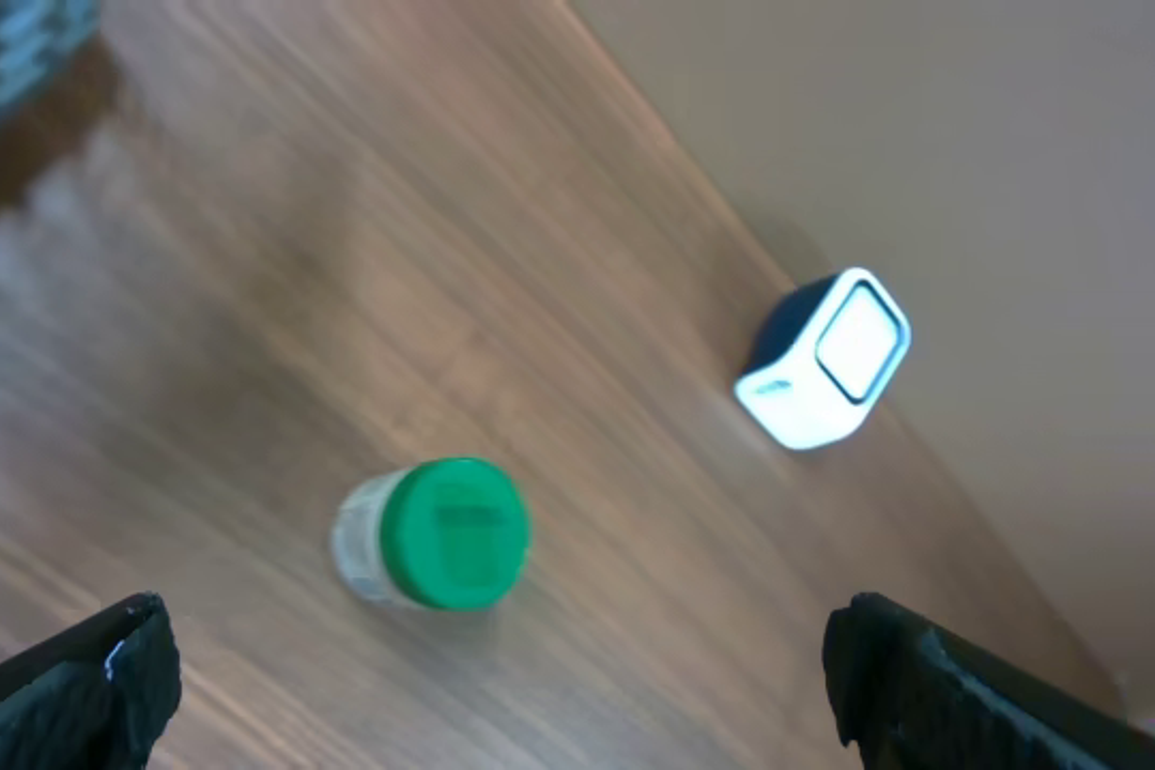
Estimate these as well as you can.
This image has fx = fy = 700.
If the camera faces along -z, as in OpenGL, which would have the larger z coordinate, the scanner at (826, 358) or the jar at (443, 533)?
the jar

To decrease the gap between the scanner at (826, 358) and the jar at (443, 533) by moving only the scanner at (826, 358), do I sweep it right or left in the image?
left

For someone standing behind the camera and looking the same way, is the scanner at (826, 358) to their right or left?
right

